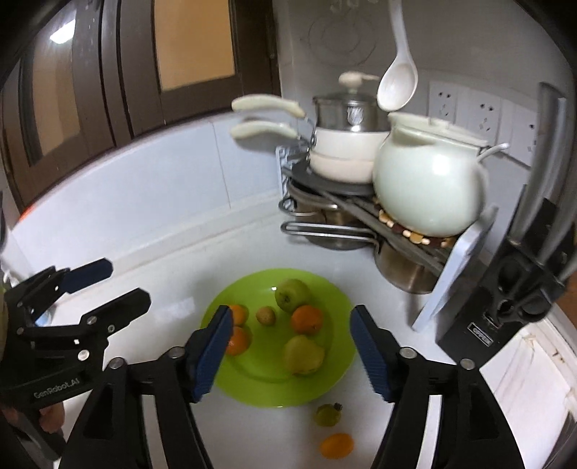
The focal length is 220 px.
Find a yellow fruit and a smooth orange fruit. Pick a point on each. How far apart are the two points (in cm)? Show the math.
Yellow fruit: pixel (239, 311), depth ≈ 29.1 cm
Smooth orange fruit: pixel (307, 318), depth ≈ 26.6 cm
Difference across the image ≈ 9.2 cm
Depth difference = 29.1 - 26.6 = 2.5 cm
Distance = √(difference across the image² + depth difference²) = √(9.2² + 2.5²) = 9.5 cm
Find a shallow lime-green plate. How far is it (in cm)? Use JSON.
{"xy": [255, 376], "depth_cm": 23.9}
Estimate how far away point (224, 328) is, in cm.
9.7
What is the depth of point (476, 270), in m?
0.335
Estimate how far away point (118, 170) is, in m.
0.310
